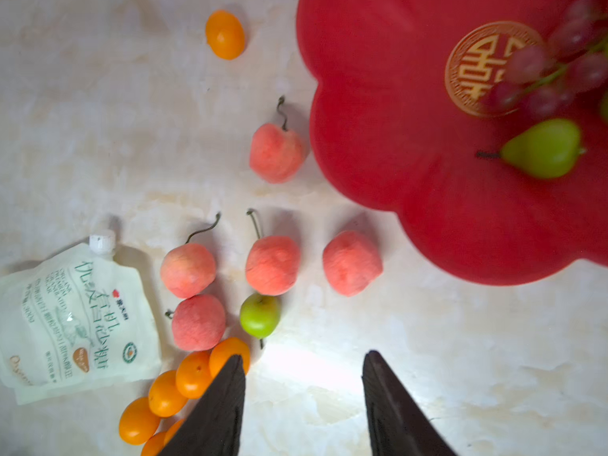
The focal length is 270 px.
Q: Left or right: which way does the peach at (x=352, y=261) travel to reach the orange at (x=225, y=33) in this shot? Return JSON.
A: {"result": "left"}
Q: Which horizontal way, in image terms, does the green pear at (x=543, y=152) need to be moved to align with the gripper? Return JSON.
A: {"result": "left"}
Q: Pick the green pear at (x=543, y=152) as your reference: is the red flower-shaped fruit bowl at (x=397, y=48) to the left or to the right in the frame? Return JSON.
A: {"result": "left"}
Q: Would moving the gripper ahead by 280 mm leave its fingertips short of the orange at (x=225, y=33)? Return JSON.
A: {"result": false}
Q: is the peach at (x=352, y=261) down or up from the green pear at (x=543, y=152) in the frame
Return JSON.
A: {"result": "down"}
